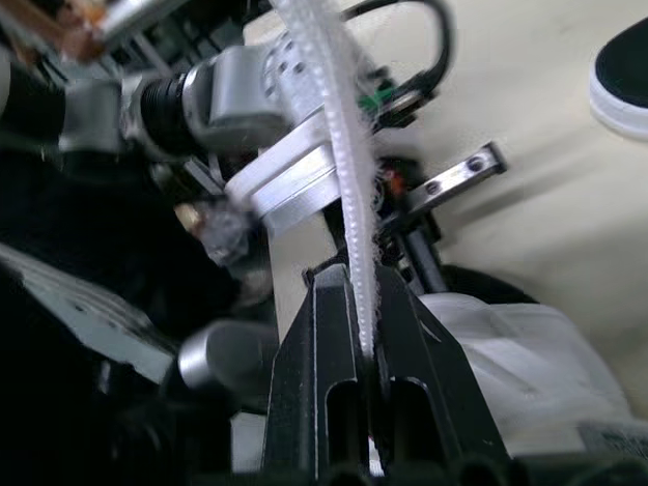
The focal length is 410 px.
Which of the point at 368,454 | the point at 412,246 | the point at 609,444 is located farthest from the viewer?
the point at 412,246

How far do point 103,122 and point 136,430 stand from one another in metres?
0.234

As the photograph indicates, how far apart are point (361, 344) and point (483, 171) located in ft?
0.394

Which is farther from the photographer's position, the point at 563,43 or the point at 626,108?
the point at 563,43

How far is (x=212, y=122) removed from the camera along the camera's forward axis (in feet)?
0.886

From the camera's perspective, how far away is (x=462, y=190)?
17.4cm

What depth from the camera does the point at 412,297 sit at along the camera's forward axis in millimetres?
77

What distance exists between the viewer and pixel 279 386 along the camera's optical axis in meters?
0.063

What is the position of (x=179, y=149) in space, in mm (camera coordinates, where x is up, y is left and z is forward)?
(70, 107, 301)

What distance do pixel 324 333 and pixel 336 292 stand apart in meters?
0.011

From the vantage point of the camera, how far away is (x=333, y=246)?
28.7 centimetres

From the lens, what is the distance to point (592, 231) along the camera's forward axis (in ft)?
0.701

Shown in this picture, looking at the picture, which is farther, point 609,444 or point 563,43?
point 563,43

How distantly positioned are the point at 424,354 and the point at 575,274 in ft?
0.595

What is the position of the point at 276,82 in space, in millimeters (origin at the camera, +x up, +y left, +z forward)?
(95, 28, 239)

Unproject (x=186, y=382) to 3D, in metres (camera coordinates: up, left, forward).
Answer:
(-0.136, 0.134, 0.389)

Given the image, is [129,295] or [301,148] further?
[129,295]

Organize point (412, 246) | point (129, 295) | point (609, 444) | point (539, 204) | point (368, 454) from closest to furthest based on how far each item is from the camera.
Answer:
point (368, 454)
point (609, 444)
point (412, 246)
point (539, 204)
point (129, 295)

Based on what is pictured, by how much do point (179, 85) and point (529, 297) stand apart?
0.833ft

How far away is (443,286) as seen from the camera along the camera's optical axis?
0.171 m

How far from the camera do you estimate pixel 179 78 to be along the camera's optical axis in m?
0.281

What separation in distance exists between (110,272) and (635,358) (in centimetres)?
79.7

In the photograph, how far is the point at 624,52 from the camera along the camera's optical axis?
0.239m
